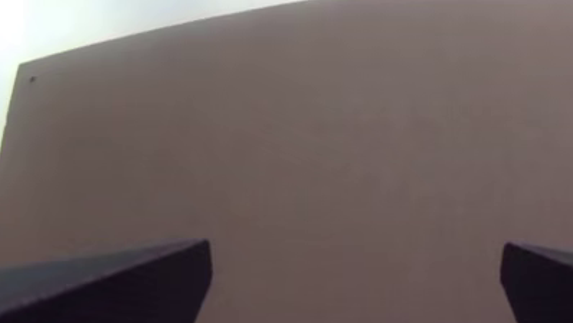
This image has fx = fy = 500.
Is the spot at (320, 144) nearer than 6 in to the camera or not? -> No.
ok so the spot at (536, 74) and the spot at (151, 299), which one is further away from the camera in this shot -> spot at (536, 74)
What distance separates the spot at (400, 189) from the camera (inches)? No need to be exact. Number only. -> 13
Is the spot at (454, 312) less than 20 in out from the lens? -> Yes.
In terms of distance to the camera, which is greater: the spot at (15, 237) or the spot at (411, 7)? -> spot at (411, 7)
